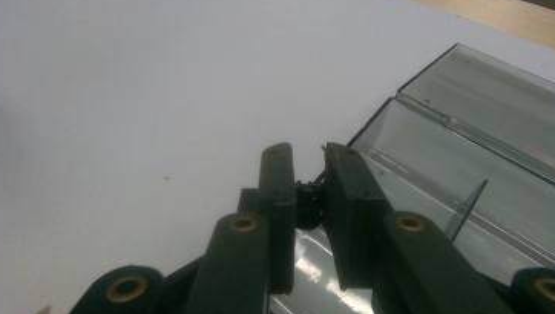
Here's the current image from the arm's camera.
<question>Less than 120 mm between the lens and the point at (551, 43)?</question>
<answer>no</answer>
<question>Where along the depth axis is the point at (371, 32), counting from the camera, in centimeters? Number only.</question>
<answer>28.1</answer>
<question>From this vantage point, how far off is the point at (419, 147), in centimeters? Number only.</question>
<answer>19.9</answer>
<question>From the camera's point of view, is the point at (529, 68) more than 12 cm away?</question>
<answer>yes</answer>
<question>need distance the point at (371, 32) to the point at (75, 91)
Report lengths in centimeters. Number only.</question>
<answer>24.2</answer>
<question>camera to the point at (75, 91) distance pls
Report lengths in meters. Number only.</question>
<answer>0.251</answer>
